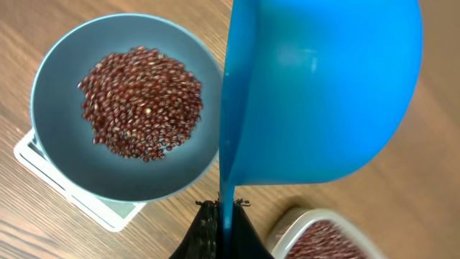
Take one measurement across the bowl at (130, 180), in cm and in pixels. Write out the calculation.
Physical span ~ 16.1 cm
Edge pixels: (120, 201), (130, 13)
Span in the image = sqrt((130 - 120)**2 + (201 - 13)**2) = 188 px
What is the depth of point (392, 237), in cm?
37.9
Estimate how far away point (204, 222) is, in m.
0.07
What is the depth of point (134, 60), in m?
0.24
